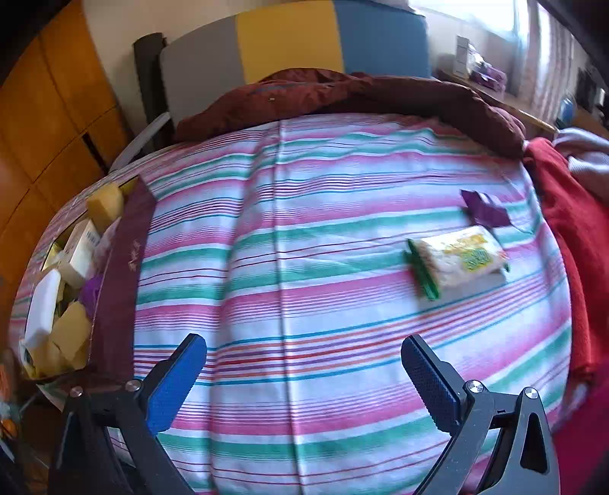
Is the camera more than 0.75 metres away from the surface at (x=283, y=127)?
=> no
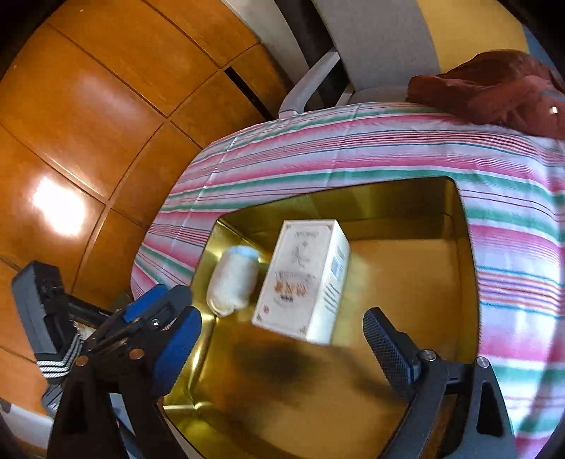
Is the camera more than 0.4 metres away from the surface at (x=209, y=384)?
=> no
